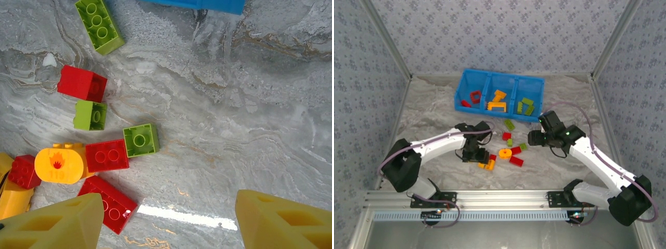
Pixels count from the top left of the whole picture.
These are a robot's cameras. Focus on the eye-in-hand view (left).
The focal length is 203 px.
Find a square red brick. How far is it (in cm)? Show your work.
Pixel: (23, 172)
Endpoints: (18, 156), (27, 189)
Size in pixels = sqrt((27 - 18)^2 + (189 - 156)^2) = 34 px
Real size ≈ 4.2 cm
Distance from the camera = focal length * real size / size in pixels = 203 * 4.2 / 34 = 25.1 cm
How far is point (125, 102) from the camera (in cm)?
24.1
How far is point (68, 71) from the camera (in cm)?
22.2
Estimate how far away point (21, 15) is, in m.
0.274
